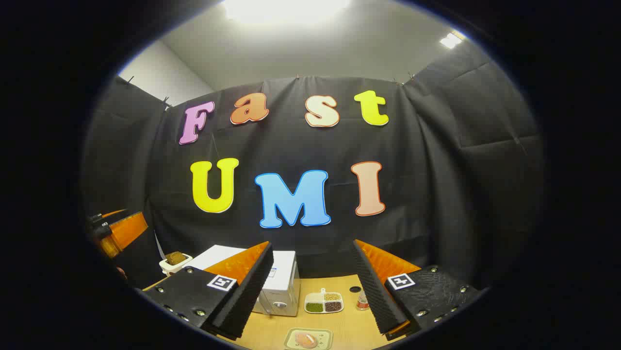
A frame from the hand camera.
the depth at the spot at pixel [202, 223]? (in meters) approx. 0.65m
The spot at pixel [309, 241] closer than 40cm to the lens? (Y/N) N
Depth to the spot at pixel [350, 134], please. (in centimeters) approx. 75cm
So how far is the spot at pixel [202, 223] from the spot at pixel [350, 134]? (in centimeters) approx. 95cm
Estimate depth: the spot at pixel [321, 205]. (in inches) approx. 28in
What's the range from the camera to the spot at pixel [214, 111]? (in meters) approx. 0.72m
